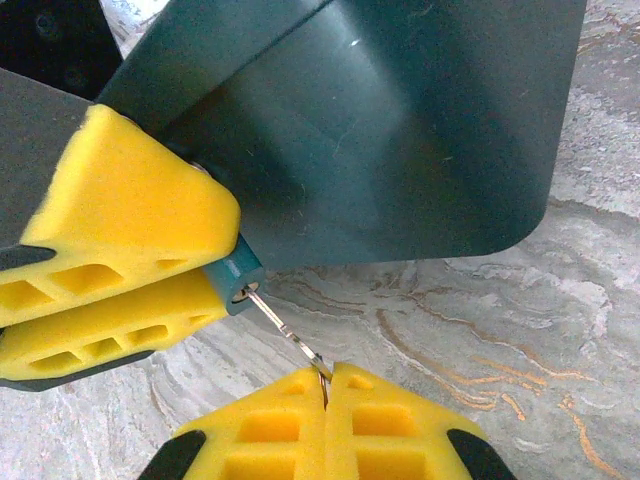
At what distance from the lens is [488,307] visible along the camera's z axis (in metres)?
0.133

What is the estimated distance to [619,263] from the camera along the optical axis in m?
0.118

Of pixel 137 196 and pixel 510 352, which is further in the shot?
pixel 510 352

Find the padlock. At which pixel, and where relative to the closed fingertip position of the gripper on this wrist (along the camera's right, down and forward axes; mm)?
[238,284], offset (-21, -25, 1)

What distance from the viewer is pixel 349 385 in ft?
0.267

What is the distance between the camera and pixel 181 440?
0.062 metres

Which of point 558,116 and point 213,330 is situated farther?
point 213,330

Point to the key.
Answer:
(289, 334)

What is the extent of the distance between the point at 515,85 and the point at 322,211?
5.0 cm

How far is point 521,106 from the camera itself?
80 millimetres

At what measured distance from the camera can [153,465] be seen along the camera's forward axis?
0.184 feet

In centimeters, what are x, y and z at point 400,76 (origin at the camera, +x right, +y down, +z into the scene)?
(1.3, -2.7, 6.5)

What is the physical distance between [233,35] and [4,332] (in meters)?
0.086

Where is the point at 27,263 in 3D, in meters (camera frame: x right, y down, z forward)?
(-0.051, 0.004, 0.067)

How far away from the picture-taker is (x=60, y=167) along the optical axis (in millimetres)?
71

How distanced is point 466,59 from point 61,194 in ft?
0.246

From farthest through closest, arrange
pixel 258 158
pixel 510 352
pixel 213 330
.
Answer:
1. pixel 213 330
2. pixel 510 352
3. pixel 258 158

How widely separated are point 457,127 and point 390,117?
0.013m

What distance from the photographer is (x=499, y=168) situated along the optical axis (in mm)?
78
